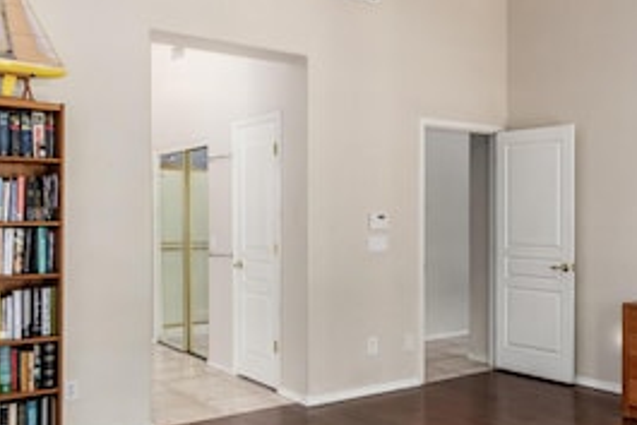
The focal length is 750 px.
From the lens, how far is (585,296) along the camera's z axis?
5.64m

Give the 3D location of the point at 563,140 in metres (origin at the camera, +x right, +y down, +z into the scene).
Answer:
(1.93, -0.57, 5.71)

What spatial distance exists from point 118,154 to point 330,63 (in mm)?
1618

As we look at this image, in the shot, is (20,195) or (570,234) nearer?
(20,195)

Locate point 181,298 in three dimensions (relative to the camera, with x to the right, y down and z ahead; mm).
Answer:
(-1298, 862, 7865)

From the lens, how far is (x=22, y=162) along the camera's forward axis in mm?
4249

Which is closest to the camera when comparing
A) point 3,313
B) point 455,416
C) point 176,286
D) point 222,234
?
point 3,313

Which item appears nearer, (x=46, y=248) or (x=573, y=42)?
(x=46, y=248)

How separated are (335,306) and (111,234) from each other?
1641 mm

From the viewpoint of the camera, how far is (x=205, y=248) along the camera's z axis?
25.0ft

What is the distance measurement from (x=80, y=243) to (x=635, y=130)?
12.4ft

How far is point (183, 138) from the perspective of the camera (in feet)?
25.1

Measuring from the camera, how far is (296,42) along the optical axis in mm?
5288

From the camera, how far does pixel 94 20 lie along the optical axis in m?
4.58

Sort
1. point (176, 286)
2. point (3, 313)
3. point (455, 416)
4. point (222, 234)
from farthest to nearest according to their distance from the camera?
point (176, 286)
point (222, 234)
point (455, 416)
point (3, 313)

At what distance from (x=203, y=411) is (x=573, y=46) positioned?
12.7 feet

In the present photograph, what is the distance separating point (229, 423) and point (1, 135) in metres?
2.22

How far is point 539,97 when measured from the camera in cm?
602

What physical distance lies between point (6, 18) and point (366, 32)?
2398 millimetres

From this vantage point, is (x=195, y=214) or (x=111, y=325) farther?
(x=195, y=214)

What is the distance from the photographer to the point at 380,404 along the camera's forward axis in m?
5.36

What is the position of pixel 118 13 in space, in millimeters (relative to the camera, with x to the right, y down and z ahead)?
(-1106, -1147, 4650)

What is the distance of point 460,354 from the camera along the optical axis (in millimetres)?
7136
